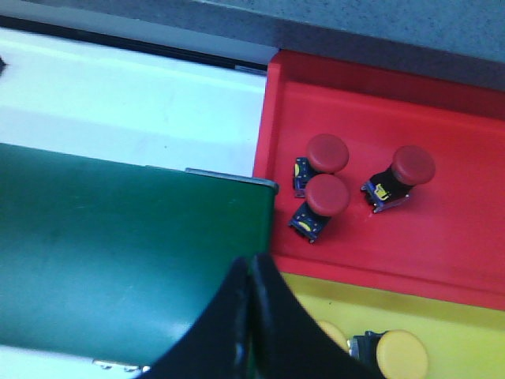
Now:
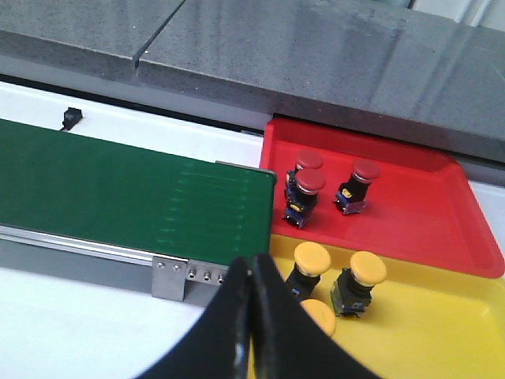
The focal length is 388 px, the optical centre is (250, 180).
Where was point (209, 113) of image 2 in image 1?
[186, 45]
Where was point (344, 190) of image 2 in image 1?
[378, 187]
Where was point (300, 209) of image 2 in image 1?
[311, 230]
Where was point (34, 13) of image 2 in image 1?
out of view
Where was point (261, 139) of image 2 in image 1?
[263, 82]
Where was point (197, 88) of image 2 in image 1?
[161, 14]
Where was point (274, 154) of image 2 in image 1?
[280, 110]
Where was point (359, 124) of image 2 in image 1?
[411, 64]
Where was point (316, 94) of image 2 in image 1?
[346, 18]
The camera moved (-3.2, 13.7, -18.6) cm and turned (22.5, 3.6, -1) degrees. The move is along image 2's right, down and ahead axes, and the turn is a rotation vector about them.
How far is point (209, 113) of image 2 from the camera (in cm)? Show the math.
Same point in image 1: (186, 45)
Lens distortion: small
Without the rotation = (186, 45) rotated by (-22.5, -3.6, 1) degrees = (166, 201)
Disparity in y = 201 − 113 = 88 px
Pixels from centre = 201 − 180 = 21 px
Depth = (focal length × move down − pixels from centre × move ahead) ÷ disparity = (388 × 13.7 − 21 × (-18.6)) ÷ 88 = (5315.6 − (-390.6)) ÷ 88 = 5706.2 ÷ 88 = 64.8 cm
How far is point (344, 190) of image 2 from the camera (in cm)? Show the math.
Same point in image 1: (378, 187)
Lens distortion: small
Without the rotation = (378, 187) rotated by (-22.5, -3.6, 1) degrees = (360, 350)
Disparity in y = 350 − 190 = 160 px
Pixels from centre = 350 − 180 = 170 px
Depth = (focal length × move down − pixels from centre × move ahead) ÷ disparity = (388 × 13.7 − 170 × (-18.6)) ÷ 160 = (5315.6 − (-3162)) ÷ 160 = 8477.6 ÷ 160 = 53.0 cm
